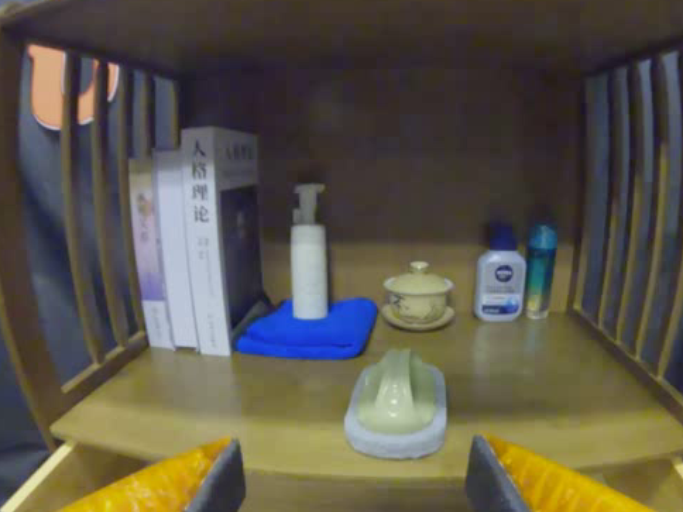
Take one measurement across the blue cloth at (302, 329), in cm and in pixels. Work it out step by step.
Physical size ≈ 14.2 cm
Edge pixels: (247, 329), (371, 329)
Apparent size = 371 − 247 = 124 px
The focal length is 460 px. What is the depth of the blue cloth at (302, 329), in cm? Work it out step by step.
Depth = focal length × physical size / apparent size = 460 × 14.2 / 124 = 52.7 cm
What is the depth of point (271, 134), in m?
0.564
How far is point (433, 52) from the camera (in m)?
0.451
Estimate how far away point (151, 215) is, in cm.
43.6
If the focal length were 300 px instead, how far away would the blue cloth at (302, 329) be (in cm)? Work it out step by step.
Depth = focal length × physical size / apparent size = 300 × 14.2 / 124 = 34.4 cm
